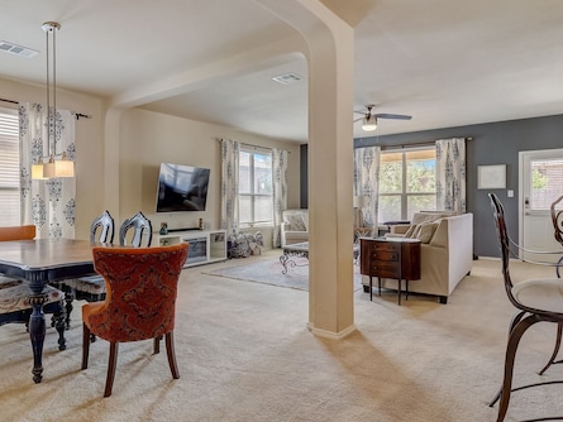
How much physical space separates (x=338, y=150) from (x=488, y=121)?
5718 millimetres

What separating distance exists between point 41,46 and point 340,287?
3.48m

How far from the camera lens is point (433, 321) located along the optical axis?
150 inches

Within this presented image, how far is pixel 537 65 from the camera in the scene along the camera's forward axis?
460 centimetres

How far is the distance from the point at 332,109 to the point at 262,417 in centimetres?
222

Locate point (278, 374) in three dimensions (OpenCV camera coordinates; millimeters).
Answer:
(-24, 1035, 2533)

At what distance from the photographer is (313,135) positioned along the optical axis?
3282mm

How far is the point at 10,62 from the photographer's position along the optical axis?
12.8 feet

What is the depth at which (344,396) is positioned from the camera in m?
2.29

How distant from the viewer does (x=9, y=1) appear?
2716 millimetres

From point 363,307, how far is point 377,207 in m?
4.68

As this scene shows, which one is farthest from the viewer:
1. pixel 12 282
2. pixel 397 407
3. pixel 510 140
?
pixel 510 140

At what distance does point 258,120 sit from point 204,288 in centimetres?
341

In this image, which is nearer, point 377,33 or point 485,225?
point 377,33

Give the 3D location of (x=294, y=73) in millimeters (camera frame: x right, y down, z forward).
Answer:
(130, -1569, 4600)

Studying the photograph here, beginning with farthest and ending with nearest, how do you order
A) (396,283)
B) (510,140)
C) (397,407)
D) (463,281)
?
(510,140) → (463,281) → (396,283) → (397,407)

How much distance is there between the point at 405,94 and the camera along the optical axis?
5.61 metres

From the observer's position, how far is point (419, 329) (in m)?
3.56

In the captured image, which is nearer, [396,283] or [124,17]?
[124,17]

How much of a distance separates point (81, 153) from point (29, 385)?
3675mm

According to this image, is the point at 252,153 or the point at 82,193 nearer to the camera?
the point at 82,193

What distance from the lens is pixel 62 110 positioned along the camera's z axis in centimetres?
489

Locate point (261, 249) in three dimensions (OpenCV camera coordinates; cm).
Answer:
(-44, 79, 813)
